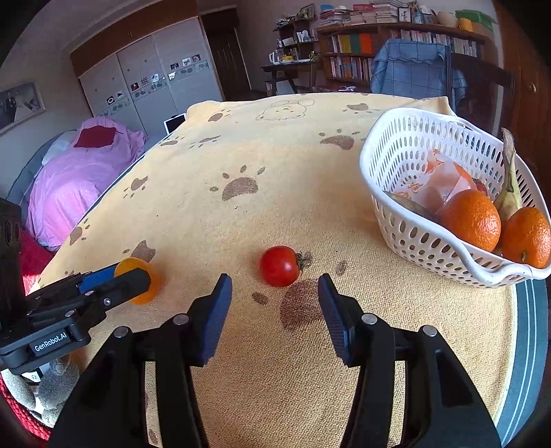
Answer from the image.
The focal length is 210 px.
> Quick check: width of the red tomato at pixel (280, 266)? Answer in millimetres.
about 27 mm
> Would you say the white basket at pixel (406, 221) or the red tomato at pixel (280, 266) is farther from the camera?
the red tomato
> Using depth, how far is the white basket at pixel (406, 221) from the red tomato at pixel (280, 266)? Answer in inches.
about 3.3 in
